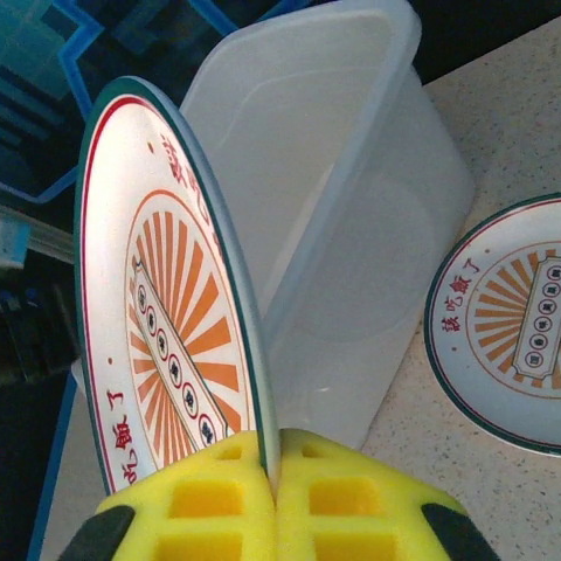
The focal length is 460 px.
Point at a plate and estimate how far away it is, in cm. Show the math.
Pixel: (533, 321)
Endpoints: (532, 200), (532, 449)
Apparent size = 449 − 200 = 249 px
Physical size ≈ 17.3 cm
Depth = focal length × physical size / apparent size = 460 × 17.3 / 249 = 32.0 cm
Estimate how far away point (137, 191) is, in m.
0.155
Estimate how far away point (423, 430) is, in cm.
35.2
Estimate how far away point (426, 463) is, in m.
0.342
